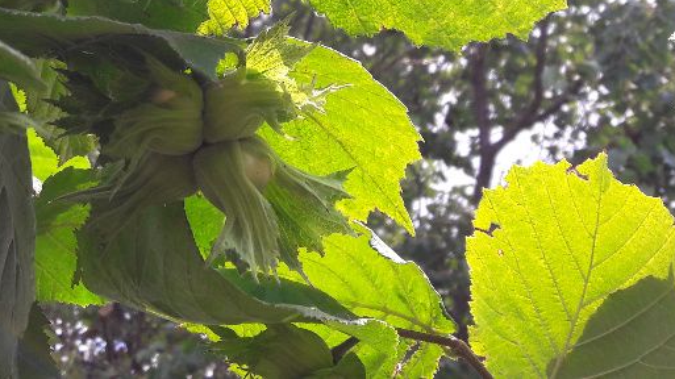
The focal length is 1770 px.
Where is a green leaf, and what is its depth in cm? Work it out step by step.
Position in the image: (184, 277)
Edge pixels: (79, 242), (345, 316)
Size in pixels = √((345 - 79)² + (316 - 242)²) = 276 px
Real size ≈ 6.2 cm
Distance = focal length · real size / size in pixels = 1770 · 6.2 / 276 = 39.8 cm
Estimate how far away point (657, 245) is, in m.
0.461
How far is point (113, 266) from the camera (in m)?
0.399
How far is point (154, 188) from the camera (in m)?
0.376
